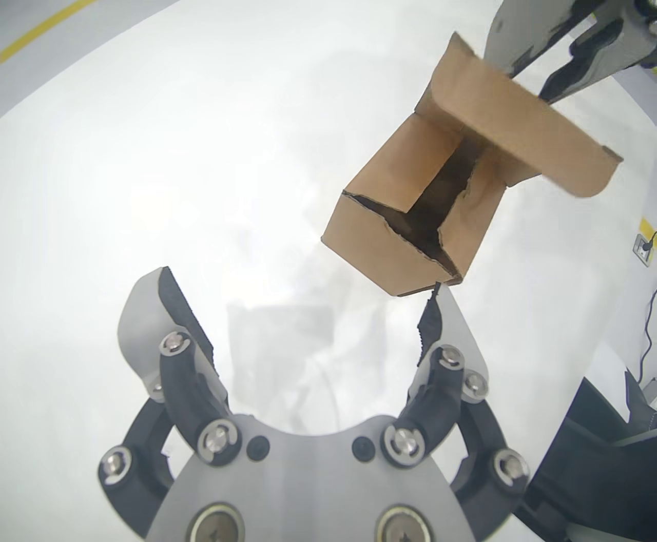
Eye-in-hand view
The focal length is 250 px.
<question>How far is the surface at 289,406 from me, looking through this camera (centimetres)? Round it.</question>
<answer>approximately 18 cm</answer>
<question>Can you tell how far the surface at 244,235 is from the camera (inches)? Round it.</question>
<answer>approximately 8 in</answer>
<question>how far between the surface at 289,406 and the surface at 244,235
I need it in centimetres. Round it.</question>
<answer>approximately 14 cm</answer>
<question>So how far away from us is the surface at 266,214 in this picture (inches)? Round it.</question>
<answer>approximately 8 in</answer>
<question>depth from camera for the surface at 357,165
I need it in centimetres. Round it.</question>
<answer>approximately 23 cm</answer>
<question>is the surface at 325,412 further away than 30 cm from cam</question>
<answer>no</answer>
